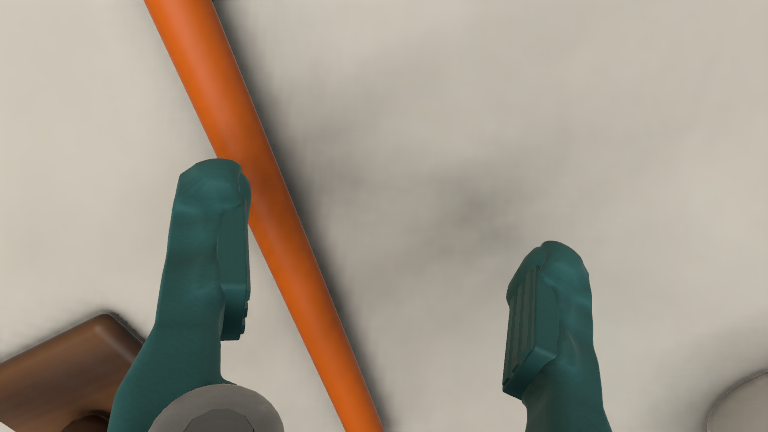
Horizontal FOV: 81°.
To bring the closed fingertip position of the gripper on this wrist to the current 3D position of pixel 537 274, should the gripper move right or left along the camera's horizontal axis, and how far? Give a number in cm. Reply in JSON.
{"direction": "right", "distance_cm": 3.7}

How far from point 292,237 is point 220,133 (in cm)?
4.0

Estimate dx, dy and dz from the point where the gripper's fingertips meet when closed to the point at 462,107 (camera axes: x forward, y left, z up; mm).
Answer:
(15, -23, 38)

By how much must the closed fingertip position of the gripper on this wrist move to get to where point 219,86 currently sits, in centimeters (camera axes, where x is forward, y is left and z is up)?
(-0.1, 4.5, 3.9)

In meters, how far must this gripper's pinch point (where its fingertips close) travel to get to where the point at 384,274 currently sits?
0.050

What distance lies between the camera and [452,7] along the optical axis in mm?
124

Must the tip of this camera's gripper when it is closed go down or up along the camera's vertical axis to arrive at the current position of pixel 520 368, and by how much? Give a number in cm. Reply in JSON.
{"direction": "down", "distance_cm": 2.7}

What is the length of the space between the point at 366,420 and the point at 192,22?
0.161 metres

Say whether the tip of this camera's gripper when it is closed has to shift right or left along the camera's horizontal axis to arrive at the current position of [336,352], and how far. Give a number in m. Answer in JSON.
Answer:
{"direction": "left", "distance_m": 0.019}

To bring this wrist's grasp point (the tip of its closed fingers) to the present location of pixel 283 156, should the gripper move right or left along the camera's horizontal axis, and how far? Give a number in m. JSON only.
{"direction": "left", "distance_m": 0.034}

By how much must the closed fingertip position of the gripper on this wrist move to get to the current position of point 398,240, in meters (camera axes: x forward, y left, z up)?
(0.039, -0.004, -0.004)

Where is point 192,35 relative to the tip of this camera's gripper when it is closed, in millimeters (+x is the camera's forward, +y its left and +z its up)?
(-8, 50, 51)

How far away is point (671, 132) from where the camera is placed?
0.139 m

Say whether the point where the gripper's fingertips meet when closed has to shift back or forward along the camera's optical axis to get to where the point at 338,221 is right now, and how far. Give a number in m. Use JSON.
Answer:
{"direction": "forward", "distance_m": 0.036}

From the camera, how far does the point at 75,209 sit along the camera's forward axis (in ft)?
0.526

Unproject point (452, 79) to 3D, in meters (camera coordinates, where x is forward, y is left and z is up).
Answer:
(0.134, -0.020, 0.040)

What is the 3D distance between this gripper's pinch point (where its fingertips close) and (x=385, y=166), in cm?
3.3

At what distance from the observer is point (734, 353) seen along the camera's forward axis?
184 millimetres

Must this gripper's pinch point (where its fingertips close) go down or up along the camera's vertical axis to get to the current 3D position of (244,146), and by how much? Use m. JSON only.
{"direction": "up", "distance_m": 0.025}
